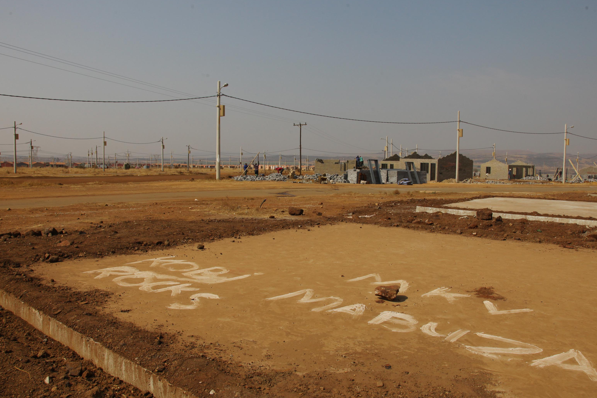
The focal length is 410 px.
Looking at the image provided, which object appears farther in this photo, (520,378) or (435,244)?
(435,244)

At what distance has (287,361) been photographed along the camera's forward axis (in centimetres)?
376

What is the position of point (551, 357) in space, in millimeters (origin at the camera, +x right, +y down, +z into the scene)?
(2410, 1507, 3823)

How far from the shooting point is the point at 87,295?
5.64 metres

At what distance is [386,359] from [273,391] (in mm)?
1172

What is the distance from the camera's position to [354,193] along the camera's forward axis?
27080 millimetres

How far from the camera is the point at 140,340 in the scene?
412 centimetres

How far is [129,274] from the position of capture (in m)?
6.88

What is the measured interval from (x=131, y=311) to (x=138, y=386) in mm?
1554

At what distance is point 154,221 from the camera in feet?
41.0

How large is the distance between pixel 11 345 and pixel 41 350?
1.40 ft

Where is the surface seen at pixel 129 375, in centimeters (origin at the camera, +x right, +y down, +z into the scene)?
(-152, 158, 376)

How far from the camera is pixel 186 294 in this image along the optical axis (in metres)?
5.83

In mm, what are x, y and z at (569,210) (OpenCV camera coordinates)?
(10023, 413, 14780)

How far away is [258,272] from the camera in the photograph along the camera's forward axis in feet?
22.9

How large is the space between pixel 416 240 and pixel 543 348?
6081 mm

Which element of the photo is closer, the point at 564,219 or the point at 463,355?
the point at 463,355

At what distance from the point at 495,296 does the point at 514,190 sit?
31.3m

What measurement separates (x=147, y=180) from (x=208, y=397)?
41.0 m

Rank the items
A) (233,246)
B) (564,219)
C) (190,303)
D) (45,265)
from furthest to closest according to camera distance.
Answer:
(564,219)
(233,246)
(45,265)
(190,303)

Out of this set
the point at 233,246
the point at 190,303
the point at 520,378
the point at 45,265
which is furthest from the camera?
the point at 233,246

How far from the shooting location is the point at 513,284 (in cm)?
625

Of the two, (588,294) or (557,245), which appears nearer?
(588,294)
